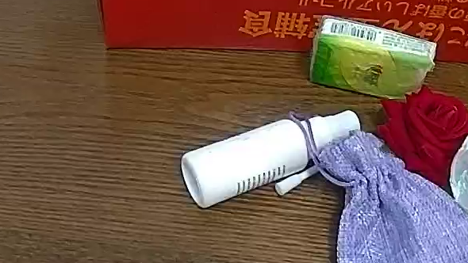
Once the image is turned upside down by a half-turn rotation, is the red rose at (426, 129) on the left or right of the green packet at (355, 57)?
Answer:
left
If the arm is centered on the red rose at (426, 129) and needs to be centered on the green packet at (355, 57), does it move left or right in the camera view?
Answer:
left
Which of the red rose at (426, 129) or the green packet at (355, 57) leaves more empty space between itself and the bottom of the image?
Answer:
the green packet
